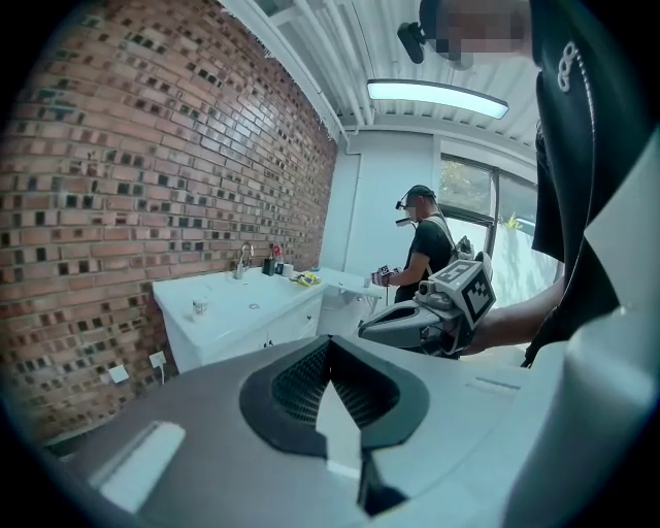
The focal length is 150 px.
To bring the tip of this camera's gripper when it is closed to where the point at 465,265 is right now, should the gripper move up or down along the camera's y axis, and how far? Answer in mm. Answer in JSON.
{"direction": "up", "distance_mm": 49}

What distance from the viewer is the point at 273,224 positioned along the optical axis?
124.9cm

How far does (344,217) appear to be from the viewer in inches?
82.65

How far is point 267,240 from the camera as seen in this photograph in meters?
1.229

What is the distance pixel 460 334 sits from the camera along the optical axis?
0.529 ft

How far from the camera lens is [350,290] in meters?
1.334

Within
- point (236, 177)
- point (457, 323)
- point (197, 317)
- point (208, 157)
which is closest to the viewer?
point (457, 323)

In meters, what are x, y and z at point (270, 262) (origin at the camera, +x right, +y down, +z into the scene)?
(-0.462, 0.000, 1.163)

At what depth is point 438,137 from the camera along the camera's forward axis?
1.515 metres

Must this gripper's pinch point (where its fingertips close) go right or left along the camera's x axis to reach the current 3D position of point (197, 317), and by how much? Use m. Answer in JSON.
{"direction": "left", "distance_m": 0.491}

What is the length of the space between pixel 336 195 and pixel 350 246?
0.766 metres

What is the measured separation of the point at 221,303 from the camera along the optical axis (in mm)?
627

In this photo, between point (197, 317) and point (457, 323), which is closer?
point (457, 323)

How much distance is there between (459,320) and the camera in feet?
0.536

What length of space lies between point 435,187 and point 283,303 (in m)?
2.168

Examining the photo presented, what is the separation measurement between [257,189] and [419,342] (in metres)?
1.209

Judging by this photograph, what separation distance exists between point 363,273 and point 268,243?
1306 millimetres

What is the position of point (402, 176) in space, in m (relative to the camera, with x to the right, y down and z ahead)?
(0.952, -1.127, 1.783)

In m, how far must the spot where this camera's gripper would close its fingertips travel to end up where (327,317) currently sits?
1.613

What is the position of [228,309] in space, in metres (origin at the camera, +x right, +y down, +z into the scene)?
(-0.449, 0.210, 0.600)

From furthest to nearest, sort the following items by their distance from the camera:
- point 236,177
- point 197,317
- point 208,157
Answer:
point 236,177 → point 208,157 → point 197,317

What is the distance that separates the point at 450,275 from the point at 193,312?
0.747m

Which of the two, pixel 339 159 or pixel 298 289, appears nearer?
pixel 298 289

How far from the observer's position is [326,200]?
6.843 feet

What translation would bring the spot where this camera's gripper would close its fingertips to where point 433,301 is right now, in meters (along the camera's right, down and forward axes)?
(0.144, 0.004, 0.090)

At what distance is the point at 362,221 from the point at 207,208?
1.733 meters

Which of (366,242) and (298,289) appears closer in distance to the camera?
(298,289)
